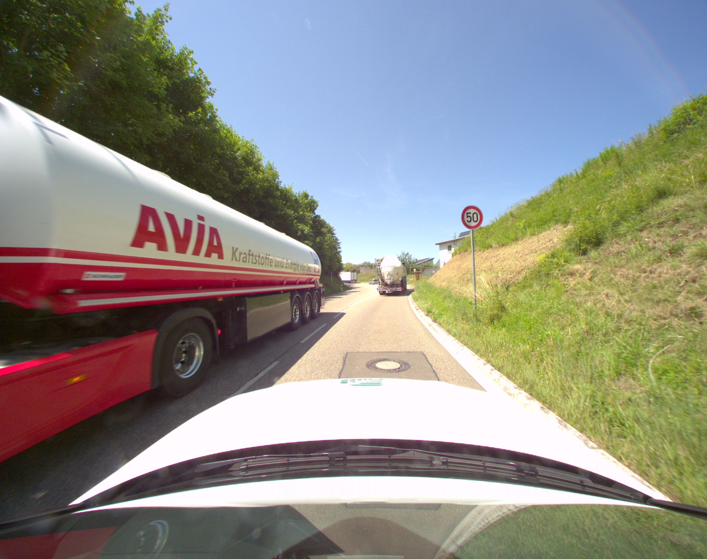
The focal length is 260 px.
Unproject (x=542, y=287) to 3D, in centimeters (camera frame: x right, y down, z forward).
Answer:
(447, 21, 642)

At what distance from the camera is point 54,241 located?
2660 mm

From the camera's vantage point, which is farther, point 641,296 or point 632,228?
point 632,228

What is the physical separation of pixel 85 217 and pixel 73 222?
0.11 metres

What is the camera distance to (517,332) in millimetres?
4855

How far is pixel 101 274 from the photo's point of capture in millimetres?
2813

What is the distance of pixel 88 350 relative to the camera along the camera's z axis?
2381 millimetres

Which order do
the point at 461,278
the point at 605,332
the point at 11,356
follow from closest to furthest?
the point at 11,356, the point at 605,332, the point at 461,278

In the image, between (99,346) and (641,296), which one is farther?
(641,296)

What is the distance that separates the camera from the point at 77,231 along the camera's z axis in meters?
2.70

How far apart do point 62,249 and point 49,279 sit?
1.15 ft

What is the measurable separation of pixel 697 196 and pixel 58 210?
9.79 metres

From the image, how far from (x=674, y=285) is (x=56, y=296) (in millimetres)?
7850

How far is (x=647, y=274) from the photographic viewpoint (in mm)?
4123

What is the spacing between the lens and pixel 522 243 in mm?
12219

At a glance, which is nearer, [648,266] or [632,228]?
[648,266]

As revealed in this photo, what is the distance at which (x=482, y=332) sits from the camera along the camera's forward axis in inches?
216

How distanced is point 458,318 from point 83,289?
25.4ft

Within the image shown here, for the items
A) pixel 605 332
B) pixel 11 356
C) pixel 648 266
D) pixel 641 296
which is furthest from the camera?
pixel 648 266

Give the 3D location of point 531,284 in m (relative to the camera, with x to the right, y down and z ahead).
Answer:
(4.33, 0.17, 6.63)

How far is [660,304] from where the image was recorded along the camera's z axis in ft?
11.2

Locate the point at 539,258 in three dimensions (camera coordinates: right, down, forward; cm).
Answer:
(466, -49, 680)

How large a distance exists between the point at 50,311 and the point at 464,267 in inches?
761
